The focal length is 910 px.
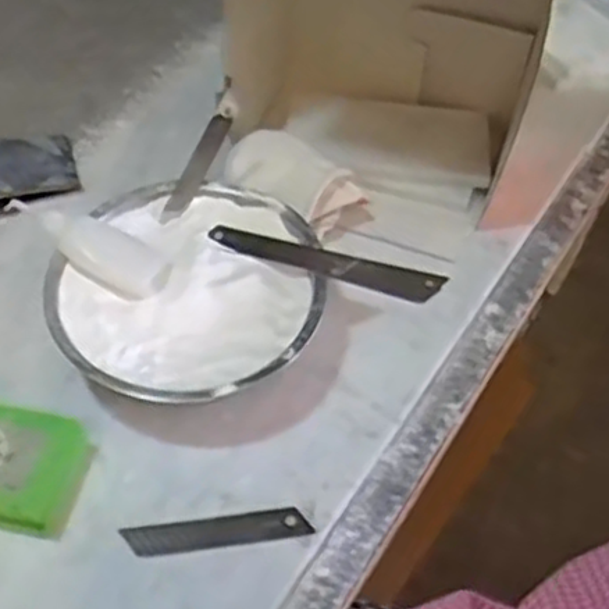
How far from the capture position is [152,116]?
723 millimetres

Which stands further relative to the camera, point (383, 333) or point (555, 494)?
point (555, 494)

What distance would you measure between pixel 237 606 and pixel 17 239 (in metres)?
0.298

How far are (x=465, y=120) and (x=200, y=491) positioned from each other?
367 mm

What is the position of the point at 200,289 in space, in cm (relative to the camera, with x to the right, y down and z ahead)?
(-6.2, -0.9, 54.5)

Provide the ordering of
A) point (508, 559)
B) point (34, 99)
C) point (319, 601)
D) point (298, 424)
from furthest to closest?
point (508, 559), point (34, 99), point (298, 424), point (319, 601)

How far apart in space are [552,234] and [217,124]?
0.264m

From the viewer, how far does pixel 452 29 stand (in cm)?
65.2

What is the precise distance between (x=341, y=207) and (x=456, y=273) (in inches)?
3.59

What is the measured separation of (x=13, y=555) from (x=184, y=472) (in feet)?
0.330

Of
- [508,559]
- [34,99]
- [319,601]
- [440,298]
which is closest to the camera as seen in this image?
[319,601]

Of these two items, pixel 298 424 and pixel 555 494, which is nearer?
pixel 298 424

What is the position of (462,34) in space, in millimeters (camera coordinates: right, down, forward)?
(115, -196, 653)

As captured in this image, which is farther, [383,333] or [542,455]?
[542,455]

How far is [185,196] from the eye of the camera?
0.597 meters

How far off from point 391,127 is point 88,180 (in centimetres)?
23.9

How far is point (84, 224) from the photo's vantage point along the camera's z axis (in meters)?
0.548

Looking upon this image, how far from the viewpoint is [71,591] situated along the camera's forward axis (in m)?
0.474

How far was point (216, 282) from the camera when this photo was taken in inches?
21.65

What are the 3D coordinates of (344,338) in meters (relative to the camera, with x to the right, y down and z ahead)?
(0.025, 0.021, 0.584)

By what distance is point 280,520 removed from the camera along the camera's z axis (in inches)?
20.14

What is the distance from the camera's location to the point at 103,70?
2.560 ft

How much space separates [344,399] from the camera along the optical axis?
1.835 ft
